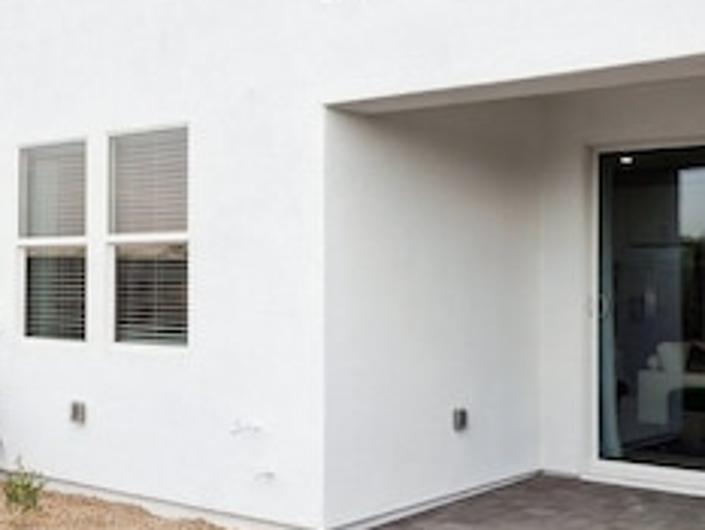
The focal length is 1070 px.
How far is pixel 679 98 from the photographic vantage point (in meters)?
7.69

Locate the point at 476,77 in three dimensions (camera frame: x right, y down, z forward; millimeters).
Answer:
(702, -1050, 5944)

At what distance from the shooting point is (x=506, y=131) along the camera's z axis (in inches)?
317

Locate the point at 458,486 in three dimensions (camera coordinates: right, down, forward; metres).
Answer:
(0.77, 1.59, 7.66)

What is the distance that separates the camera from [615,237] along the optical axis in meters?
8.20

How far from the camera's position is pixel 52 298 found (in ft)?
28.1

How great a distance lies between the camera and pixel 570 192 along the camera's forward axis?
27.2 feet

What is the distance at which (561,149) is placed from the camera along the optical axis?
8.33 meters

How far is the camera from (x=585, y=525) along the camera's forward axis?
6.88 metres

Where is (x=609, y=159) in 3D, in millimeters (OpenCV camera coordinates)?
(2013, -824, 8228)

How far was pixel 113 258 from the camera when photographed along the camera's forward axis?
8.05 meters

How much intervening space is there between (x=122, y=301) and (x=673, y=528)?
4197 millimetres

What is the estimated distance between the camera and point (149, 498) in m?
7.71

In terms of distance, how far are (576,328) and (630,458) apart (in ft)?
3.53
